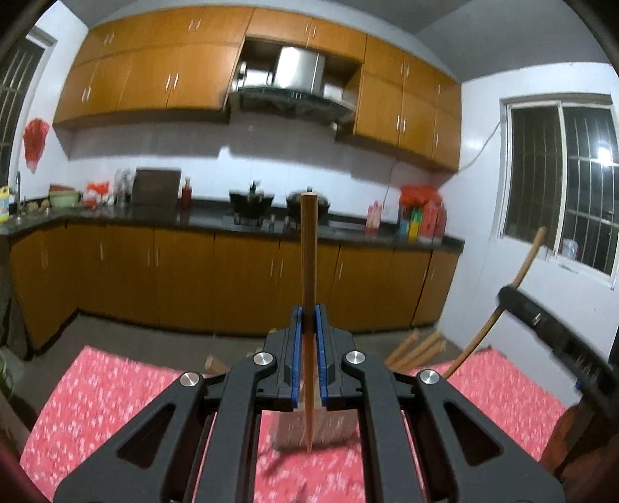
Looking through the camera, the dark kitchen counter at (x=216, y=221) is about 1.4 m away.
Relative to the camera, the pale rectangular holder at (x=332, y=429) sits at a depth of 0.3 m.
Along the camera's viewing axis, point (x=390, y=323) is 1.8 m out.
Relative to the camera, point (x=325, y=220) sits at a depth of 2.0 m.
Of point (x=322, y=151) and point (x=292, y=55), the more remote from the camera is point (x=322, y=151).
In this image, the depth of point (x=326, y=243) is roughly 1.4 m.
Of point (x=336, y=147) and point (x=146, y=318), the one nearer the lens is point (x=146, y=318).
